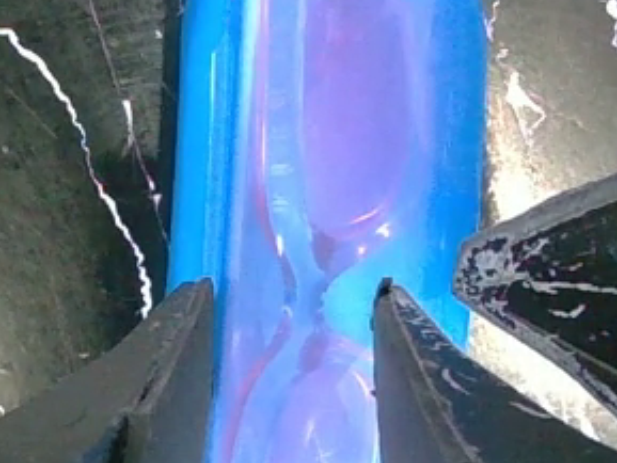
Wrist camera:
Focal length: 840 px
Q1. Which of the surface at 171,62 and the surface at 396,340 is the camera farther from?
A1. The surface at 171,62

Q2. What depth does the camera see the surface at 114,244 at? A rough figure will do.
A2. 18 cm

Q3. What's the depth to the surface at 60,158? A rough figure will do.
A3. 17 cm

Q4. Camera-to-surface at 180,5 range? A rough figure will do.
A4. 18 cm

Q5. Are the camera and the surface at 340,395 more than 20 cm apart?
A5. No

